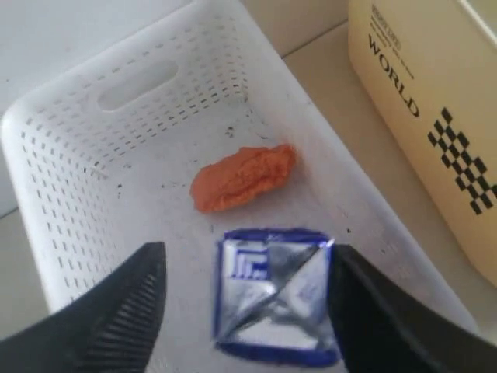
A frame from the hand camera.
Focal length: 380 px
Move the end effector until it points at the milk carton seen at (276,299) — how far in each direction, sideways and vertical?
0.9cm right, 2.1cm down
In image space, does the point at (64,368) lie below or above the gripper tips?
below
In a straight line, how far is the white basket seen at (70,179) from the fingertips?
~16.5cm
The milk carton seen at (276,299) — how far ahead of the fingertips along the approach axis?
~1.2cm
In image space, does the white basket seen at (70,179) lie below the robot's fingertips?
no
